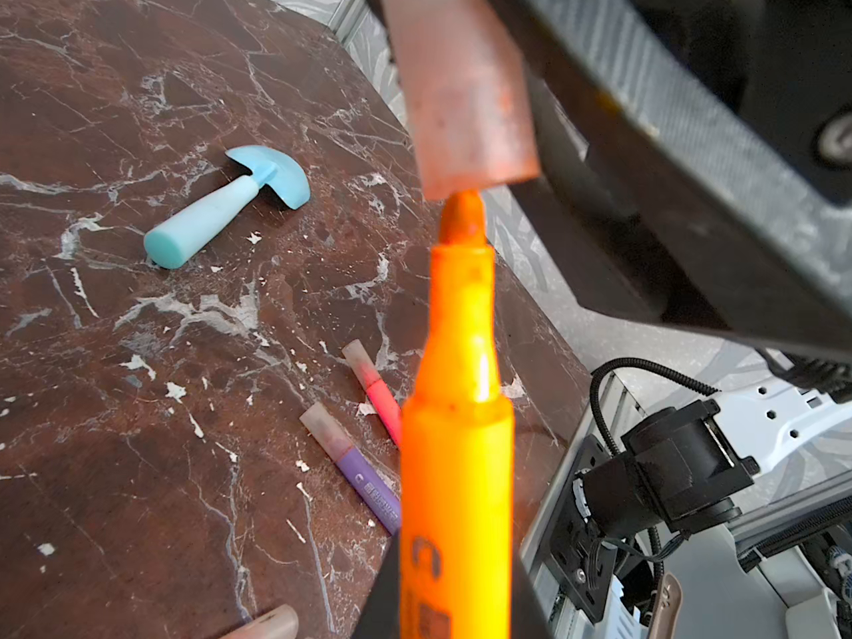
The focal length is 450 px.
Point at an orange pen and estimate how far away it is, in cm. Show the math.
Location: (450, 592)
Opposite edges: (404, 444), (512, 445)
Span in the image = sqrt((512 - 404)^2 + (445 - 444)^2) = 108 px
Actual span: about 1.4 cm
Distance = focal length * actual span / span in the image = 450 * 1.4 / 108 = 5.8 cm
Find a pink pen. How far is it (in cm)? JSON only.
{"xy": [366, 373], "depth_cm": 34.1}
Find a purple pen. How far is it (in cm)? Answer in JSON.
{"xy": [366, 480], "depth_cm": 28.4}
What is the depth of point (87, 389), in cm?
22.0
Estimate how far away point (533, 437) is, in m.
0.463
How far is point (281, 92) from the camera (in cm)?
52.3
